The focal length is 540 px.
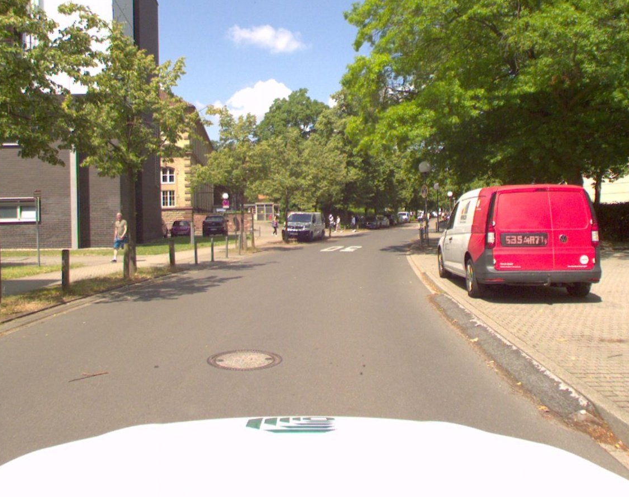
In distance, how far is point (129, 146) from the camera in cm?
1403

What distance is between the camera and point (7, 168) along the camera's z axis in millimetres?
26264

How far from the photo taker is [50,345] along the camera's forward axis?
21.4 feet

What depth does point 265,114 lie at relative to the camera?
69.1 meters

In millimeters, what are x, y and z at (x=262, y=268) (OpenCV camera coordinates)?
(-1565, 564, 16009)

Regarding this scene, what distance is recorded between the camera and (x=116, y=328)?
7.40 meters

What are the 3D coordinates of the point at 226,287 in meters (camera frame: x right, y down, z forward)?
(-1.93, 0.82, 11.65)

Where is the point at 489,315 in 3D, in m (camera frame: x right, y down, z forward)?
(2.28, 0.86, 7.41)

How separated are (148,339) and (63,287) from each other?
605 centimetres

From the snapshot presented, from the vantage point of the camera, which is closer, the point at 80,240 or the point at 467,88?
the point at 467,88

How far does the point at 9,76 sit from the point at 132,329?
15.6ft

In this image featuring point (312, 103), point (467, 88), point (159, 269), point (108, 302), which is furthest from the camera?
point (312, 103)

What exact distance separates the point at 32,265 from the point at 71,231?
326 inches

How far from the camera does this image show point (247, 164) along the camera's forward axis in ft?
86.0

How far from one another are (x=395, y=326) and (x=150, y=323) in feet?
11.1

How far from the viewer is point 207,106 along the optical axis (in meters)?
15.3

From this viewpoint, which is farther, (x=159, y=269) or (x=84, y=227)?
(x=84, y=227)

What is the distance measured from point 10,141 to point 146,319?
16.6ft

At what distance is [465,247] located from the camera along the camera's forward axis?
923cm

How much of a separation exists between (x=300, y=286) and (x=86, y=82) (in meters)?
5.73

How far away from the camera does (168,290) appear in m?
11.4

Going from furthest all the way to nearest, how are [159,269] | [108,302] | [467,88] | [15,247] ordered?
[15,247]
[467,88]
[159,269]
[108,302]

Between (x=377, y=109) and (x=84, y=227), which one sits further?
(x=84, y=227)
